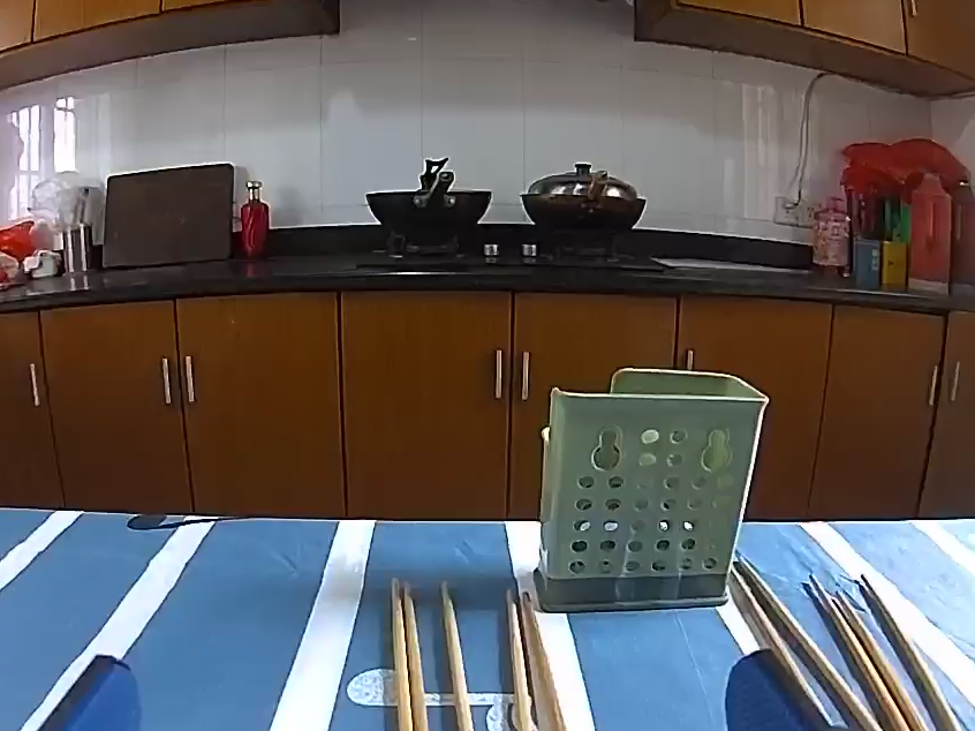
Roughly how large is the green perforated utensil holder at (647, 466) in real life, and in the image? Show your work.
Actual span ≈ 15.5 cm
Opposite edges: (644, 607), (657, 370)
Span in pixels = √((657 - 644)² + (607 - 370)²) = 237 px
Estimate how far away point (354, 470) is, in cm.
163.3
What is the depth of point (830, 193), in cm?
191.7
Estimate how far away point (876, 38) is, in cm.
143.2
